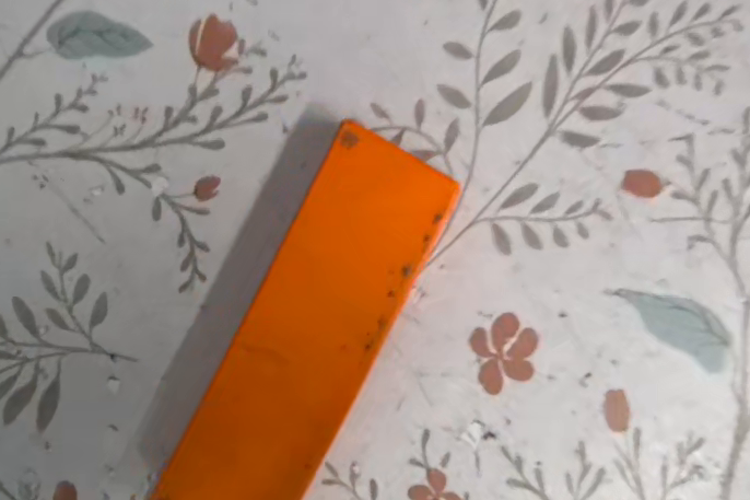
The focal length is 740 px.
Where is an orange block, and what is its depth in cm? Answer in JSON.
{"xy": [375, 213], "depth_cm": 15.3}
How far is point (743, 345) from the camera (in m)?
0.168
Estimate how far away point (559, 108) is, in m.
0.166
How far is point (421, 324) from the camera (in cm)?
16.8
